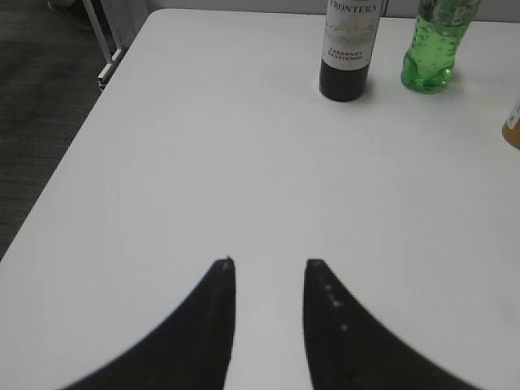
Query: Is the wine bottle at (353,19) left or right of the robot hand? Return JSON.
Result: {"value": "right"}
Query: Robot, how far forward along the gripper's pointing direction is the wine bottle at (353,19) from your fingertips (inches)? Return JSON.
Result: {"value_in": 14.0}
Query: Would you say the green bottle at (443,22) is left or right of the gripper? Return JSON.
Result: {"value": "right"}
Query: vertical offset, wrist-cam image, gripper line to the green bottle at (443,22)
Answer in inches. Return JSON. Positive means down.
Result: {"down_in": -3.3}
